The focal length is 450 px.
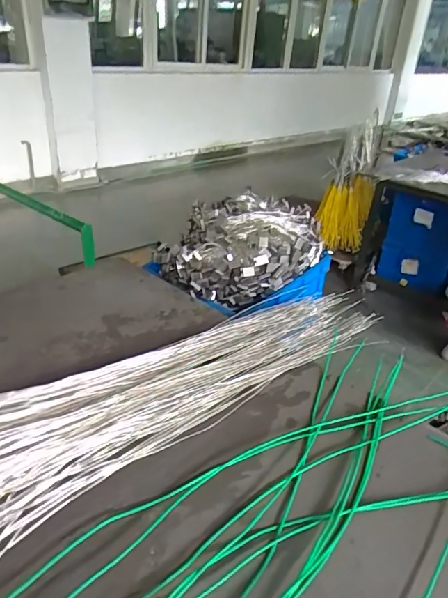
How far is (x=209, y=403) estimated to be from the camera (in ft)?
2.722

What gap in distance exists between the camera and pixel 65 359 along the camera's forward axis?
0.963 meters

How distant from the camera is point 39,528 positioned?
0.617 meters

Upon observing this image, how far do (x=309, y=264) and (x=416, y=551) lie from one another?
0.963 meters

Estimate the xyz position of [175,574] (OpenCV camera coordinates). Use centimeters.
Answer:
(-6.5, 36.7, 60.5)

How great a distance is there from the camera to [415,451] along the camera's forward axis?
0.806m

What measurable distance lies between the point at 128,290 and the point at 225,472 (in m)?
0.661

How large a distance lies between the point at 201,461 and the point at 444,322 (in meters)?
2.130

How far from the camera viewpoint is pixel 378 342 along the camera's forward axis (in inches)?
48.23

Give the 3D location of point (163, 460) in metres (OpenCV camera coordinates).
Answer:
(-0.097, 0.259, 0.728)

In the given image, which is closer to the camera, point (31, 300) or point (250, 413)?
point (250, 413)

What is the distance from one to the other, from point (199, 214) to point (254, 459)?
0.951 meters

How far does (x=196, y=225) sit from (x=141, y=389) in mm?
802

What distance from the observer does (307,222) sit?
1553mm

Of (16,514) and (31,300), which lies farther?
(31,300)

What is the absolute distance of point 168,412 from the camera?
0.783m

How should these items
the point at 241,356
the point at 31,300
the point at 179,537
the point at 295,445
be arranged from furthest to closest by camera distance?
the point at 31,300
the point at 241,356
the point at 295,445
the point at 179,537

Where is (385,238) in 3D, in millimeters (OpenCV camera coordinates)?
(969, -366, 2727)

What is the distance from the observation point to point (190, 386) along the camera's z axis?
0.857 metres

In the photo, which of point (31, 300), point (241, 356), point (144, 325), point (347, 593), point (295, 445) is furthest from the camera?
point (31, 300)

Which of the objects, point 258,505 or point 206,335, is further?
point 206,335

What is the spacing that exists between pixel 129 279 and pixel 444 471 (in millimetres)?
931

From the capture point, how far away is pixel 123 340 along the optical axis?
103.5 cm
